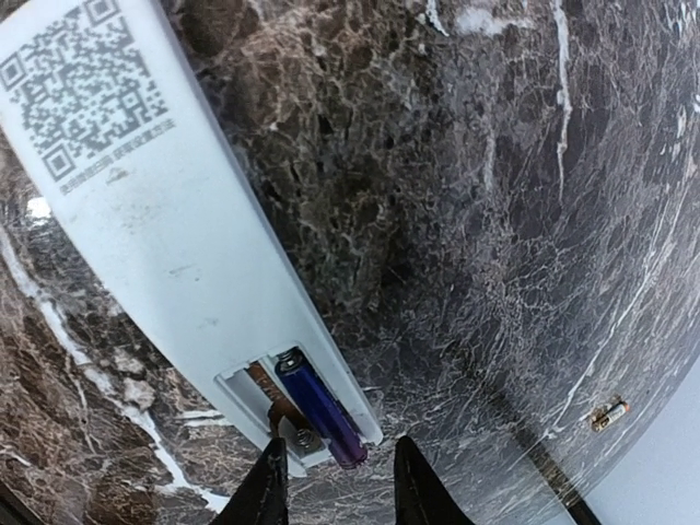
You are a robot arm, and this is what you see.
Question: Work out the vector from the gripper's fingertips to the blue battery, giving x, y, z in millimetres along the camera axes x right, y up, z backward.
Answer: [-6, 13, -4]

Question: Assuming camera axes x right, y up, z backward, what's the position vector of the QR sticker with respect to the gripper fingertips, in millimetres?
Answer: [-43, 81, 47]

